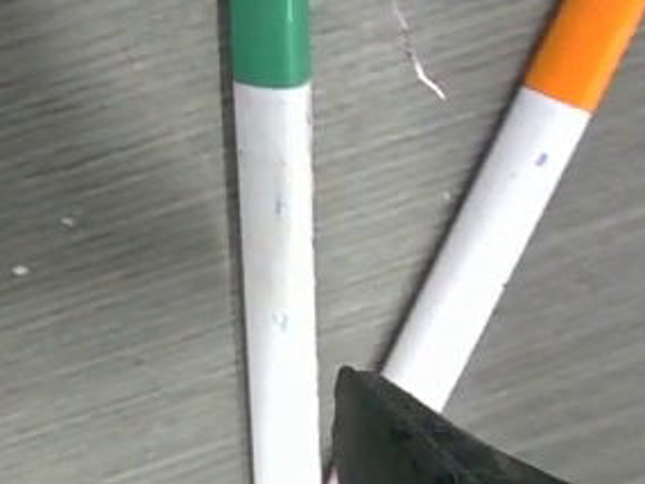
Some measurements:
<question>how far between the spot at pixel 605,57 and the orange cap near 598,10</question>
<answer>approximately 0.3 inches</answer>
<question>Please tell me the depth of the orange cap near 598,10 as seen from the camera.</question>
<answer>approximately 6.9 inches</answer>
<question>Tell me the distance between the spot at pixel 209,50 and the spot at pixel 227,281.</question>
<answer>approximately 1.6 inches</answer>
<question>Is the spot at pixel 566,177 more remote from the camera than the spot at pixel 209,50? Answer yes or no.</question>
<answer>yes</answer>
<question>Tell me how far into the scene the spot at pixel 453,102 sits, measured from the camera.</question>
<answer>approximately 7.1 inches</answer>
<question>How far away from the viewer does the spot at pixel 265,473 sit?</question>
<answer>approximately 7.4 inches</answer>
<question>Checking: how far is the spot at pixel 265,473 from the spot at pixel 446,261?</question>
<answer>approximately 2.1 inches</answer>
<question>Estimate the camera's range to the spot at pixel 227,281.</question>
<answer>approximately 6.9 inches</answer>
